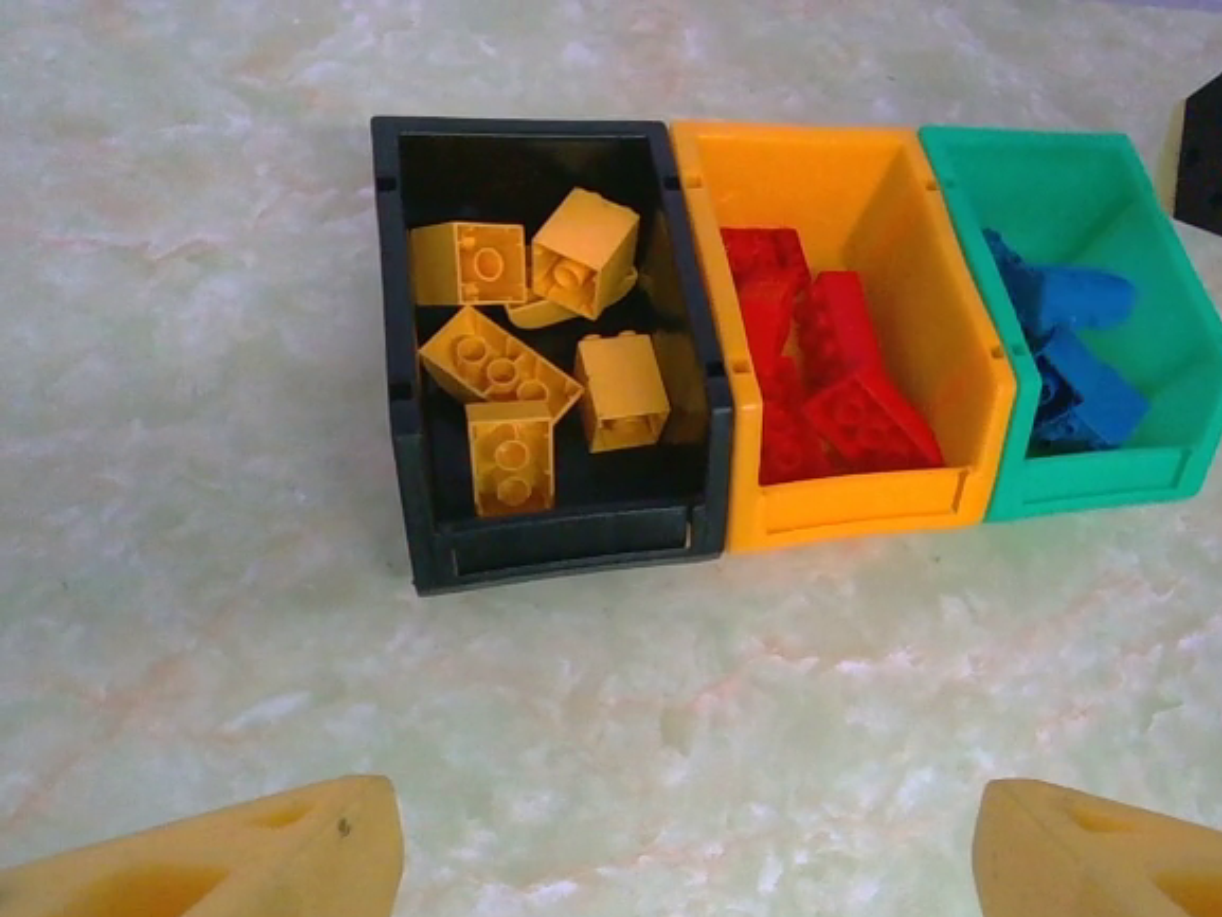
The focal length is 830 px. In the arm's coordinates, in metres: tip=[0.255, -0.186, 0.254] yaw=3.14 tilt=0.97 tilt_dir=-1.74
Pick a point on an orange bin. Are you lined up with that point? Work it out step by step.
Orange bin: pixel (848, 511)
Where the gripper would land if it went straight down: (539, 855)
Error right in the picture: about 0.114 m
Error up in the picture: about 0.134 m
Picture right, in the arm's axes = (cos(yaw), sin(yaw)) = (cos(3.14), sin(3.14)) = (-1.000, 0.002)
Picture up, in the arm's axes = (-sin(yaw), cos(yaw)) = (-0.002, -1.000)
Move = error right * picture right + error up * picture up = 0.114 * (-1.000, 0.002) + 0.134 * (-0.002, -1.000) = (-0.114, -0.134) m
Target = tip + move = (0.255, -0.186) + (-0.114, -0.134) = (0.141, -0.320) m
Length of the move = sqrt((-0.114)^2 + (-0.134)^2) = 0.176 m
Lined up (within 0.02 m)? 0.176 >= 0.02, so no
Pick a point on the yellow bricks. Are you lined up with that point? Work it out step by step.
Yellow bricks: pixel (519, 371)
Where the gripper would land if it went straight down: (539, 855)
Error right in the picture: about -0.025 m
Error up in the picture: about 0.195 m
Picture right, in the arm's axes = (cos(yaw), sin(yaw)) = (cos(3.14), sin(3.14)) = (-1.000, 0.002)
Picture up, in the arm's axes = (-sin(yaw), cos(yaw)) = (-0.002, -1.000)
Move = error right * picture right + error up * picture up = -0.025 * (-1.000, 0.002) + 0.195 * (-0.002, -1.000) = (0.025, -0.195) m
Target = tip + move = (0.255, -0.186) + (0.025, -0.195) = (0.280, -0.381) m
Length of the move = sqrt(0.025^2 + (-0.195)^2) = 0.197 m
Lined up (within 0.02 m)? 0.197 >= 0.02, so no
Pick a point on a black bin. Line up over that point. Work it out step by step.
Black bin: pixel (397, 318)
Where the gripper would land if it went straight down: (539, 855)
Error right in the picture: about -0.069 m
Error up in the picture: about 0.169 m
Picture right, in the arm's axes = (cos(yaw), sin(yaw)) = (cos(3.14), sin(3.14)) = (-1.000, 0.002)
Picture up, in the arm's axes = (-sin(yaw), cos(yaw)) = (-0.002, -1.000)
Move = error right * picture right + error up * picture up = -0.069 * (-1.000, 0.002) + 0.169 * (-0.002, -1.000) = (0.069, -0.169) m
Target = tip + move = (0.255, -0.186) + (0.069, -0.169) = (0.324, -0.355) m
Length of the move = sqrt(0.069^2 + (-0.169)^2) = 0.183 m
Lined up before moving (within 0.02 m)? 0.183 >= 0.02, so no
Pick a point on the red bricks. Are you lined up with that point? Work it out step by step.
Red bricks: pixel (837, 390)
Where the gripper would land if it went straight down: (539, 855)
Error right in the picture: about 0.108 m
Error up in the picture: about 0.184 m
Picture right, in the arm's axes = (cos(yaw), sin(yaw)) = (cos(3.14), sin(3.14)) = (-1.000, 0.002)
Picture up, in the arm's axes = (-sin(yaw), cos(yaw)) = (-0.002, -1.000)
Move = error right * picture right + error up * picture up = 0.108 * (-1.000, 0.002) + 0.184 * (-0.002, -1.000) = (-0.108, -0.184) m
Target = tip + move = (0.255, -0.186) + (-0.108, -0.184) = (0.147, -0.370) m
Length of the move = sqrt((-0.108)^2 + (-0.184)^2) = 0.213 m
Lined up (within 0.02 m)? 0.213 >= 0.02, so no
